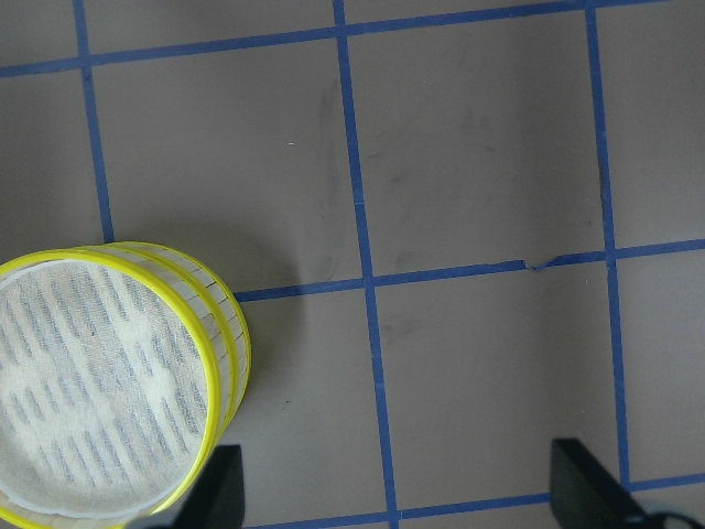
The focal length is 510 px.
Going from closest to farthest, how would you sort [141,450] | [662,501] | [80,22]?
[141,450]
[80,22]
[662,501]

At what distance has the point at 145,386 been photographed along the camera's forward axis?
1.358 feet

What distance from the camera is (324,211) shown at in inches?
19.26

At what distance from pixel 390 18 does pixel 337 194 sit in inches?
6.76

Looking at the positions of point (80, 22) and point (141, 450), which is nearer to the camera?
point (141, 450)

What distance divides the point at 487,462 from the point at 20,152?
1.788ft

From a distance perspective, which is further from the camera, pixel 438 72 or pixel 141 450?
pixel 438 72

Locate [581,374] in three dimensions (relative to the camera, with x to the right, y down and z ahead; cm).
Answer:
(22.0, 11.2, 50.3)

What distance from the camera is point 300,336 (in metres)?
0.498

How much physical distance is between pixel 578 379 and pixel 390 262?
0.723 ft

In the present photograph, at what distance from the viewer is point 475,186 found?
19.25 inches

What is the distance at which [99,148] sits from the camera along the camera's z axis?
0.483 meters

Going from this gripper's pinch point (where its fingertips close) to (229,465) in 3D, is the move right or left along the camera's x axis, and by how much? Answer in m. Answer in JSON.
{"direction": "left", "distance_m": 0.044}

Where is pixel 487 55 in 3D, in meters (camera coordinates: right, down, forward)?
(0.121, -0.194, 0.480)

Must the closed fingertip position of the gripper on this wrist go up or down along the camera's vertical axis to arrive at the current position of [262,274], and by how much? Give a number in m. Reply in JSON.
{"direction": "up", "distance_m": 0.047}

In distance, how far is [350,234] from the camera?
49.1 cm

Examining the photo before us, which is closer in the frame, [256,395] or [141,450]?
[141,450]

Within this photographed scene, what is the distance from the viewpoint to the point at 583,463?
12.9cm

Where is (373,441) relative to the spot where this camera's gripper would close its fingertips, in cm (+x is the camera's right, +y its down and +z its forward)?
(0.4, 11.9, 34.7)

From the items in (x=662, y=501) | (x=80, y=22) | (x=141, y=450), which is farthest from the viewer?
(x=662, y=501)

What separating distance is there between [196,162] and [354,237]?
0.545ft

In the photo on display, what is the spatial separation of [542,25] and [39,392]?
54.8 centimetres

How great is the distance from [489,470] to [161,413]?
31.9 centimetres

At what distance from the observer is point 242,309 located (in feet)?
1.623

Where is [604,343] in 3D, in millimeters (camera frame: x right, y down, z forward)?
(242, 81, 501)

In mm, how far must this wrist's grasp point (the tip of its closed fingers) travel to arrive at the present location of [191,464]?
317

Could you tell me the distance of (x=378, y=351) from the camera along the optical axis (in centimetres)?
50.0
